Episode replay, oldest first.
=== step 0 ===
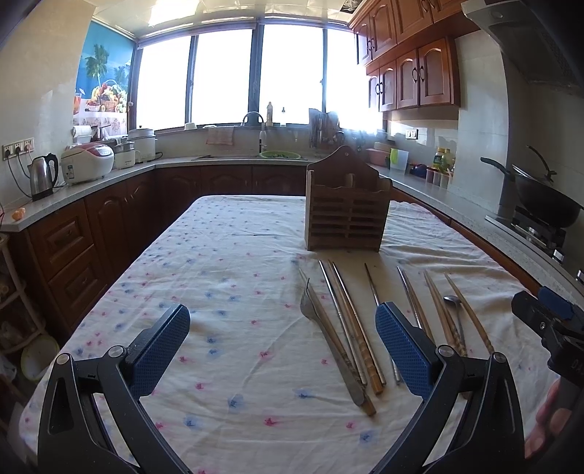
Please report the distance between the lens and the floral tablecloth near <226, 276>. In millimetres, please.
307
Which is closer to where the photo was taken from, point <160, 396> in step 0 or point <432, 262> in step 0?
point <160, 396> in step 0
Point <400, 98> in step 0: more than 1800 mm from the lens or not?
No
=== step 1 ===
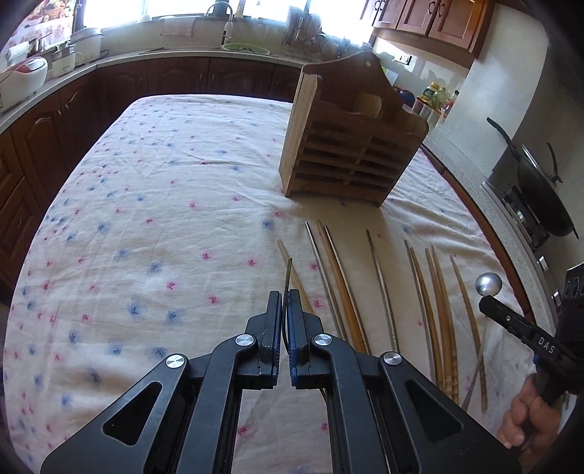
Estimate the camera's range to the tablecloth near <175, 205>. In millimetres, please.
206
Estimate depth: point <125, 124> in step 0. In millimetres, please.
1684
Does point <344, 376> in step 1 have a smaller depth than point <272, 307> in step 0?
Yes
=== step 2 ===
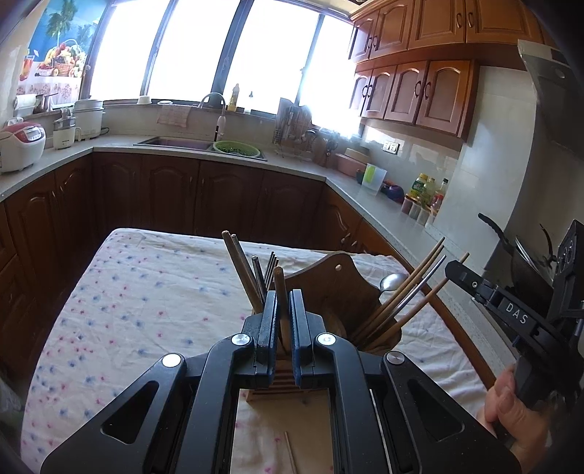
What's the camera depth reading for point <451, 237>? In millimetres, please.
737
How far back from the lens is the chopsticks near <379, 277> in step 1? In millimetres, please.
211
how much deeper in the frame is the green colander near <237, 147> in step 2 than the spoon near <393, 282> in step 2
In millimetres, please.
1088
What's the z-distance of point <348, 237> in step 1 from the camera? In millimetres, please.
236
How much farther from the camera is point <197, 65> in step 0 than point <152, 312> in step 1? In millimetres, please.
1486
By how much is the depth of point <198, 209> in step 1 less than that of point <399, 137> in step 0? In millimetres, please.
1510
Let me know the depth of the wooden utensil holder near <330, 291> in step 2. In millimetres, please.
221
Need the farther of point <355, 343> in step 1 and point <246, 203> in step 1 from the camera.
point <246, 203> in step 1
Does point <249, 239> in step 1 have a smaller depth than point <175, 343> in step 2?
Yes
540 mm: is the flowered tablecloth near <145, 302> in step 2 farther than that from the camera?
No
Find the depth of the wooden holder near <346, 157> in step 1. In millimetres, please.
223
